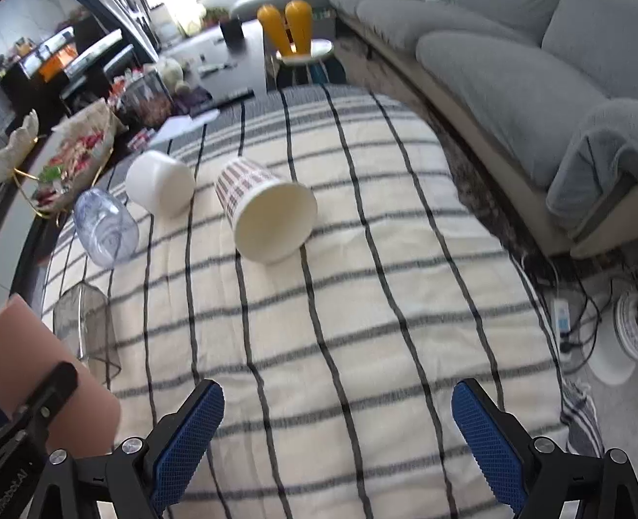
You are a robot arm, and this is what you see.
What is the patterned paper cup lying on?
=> The checked cloth
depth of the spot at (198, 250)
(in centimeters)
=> 28.8 centimetres.
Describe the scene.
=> A gripper with blue textured pads reaches over a round surface covered by a checked cloth, where several cups lie on their sides. A pink cylindrical object is at the left edge, and a lined basket sits beyond the cups. A grey sofa and some cables on the floor are to the right.
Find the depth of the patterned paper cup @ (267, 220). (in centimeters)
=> 22.9 centimetres.
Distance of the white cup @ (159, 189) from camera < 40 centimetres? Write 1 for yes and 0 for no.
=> 1
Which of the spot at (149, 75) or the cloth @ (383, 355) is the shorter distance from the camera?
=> The cloth @ (383, 355).
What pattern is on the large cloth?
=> Dark checked lines on off-white
